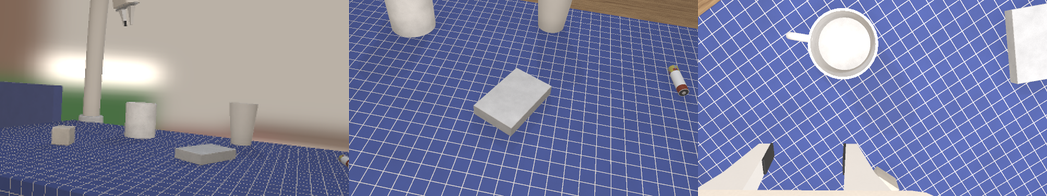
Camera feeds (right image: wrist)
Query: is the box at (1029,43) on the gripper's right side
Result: yep
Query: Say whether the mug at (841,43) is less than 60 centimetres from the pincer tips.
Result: yep
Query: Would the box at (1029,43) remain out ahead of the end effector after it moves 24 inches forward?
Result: nope
